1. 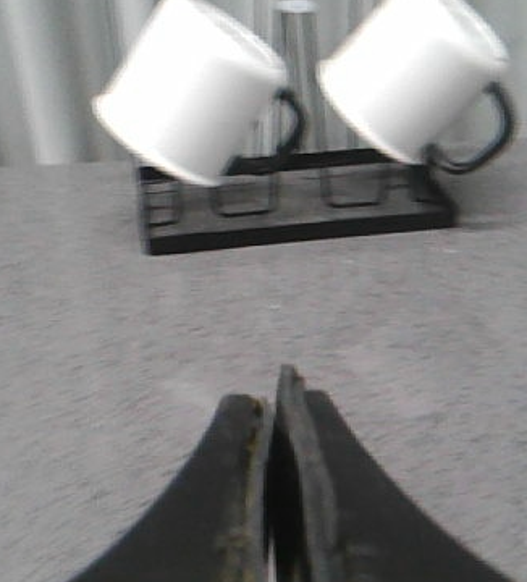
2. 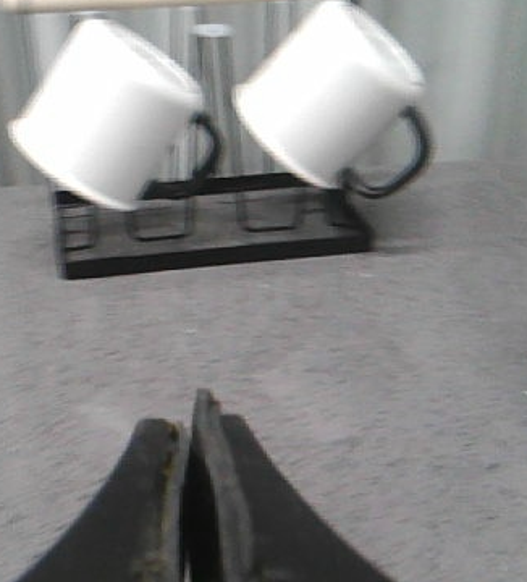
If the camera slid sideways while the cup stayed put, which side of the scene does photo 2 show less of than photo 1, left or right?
left
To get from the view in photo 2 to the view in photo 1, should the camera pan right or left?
left
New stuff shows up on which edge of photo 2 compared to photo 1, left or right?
right
